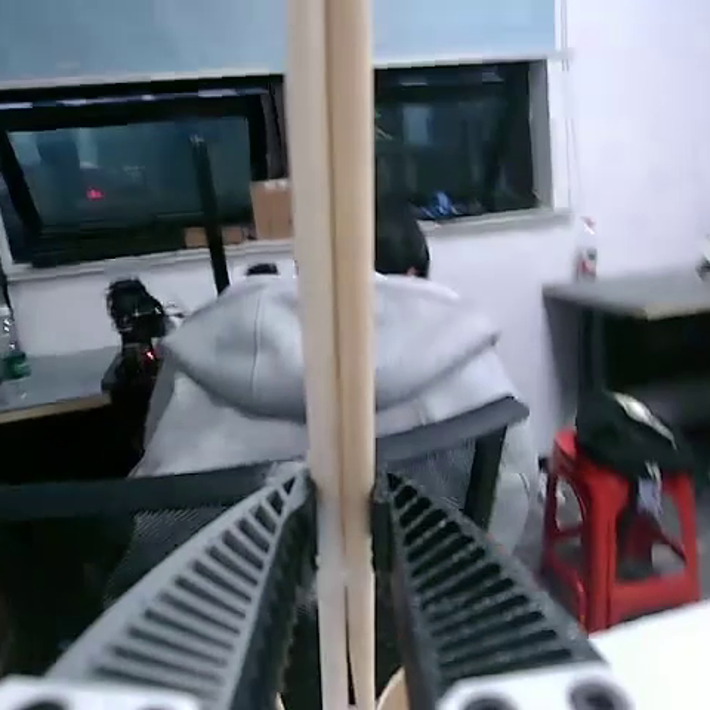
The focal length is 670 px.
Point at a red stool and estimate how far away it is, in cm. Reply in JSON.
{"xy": [605, 599], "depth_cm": 132.6}
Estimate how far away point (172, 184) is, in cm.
201.7
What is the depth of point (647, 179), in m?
2.236
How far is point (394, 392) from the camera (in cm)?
77.4
